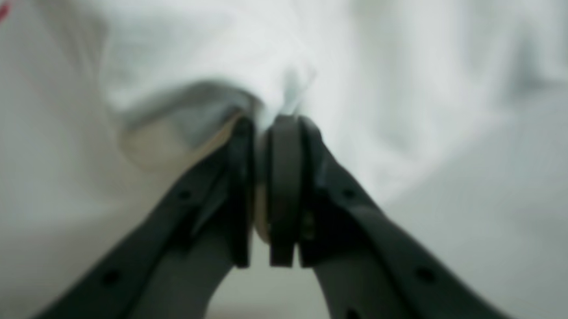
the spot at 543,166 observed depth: 17.5 centimeters.
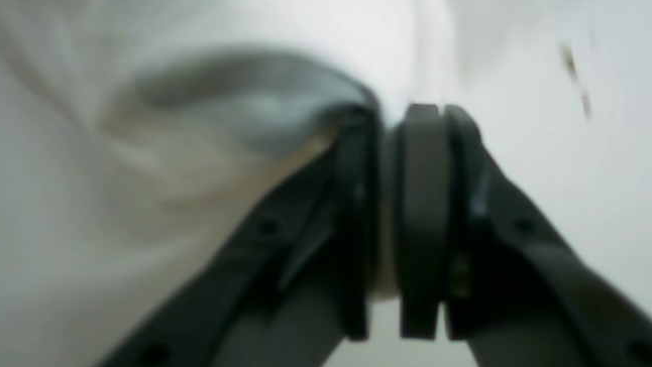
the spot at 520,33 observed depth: 19.5 centimeters.
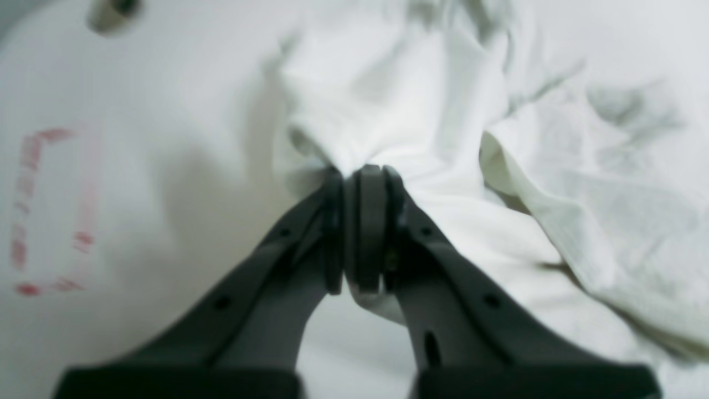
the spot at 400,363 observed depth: 20.1 centimeters.
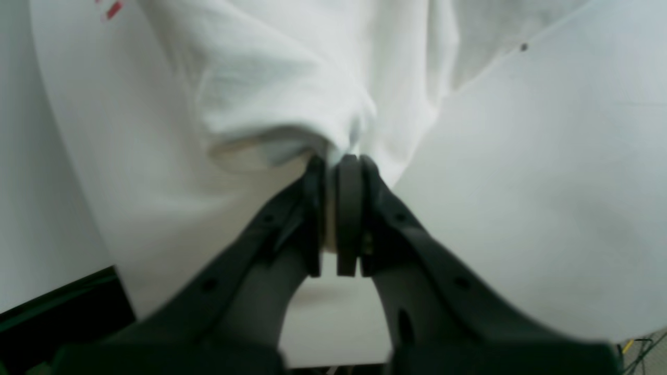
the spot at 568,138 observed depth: 15.5 centimeters.
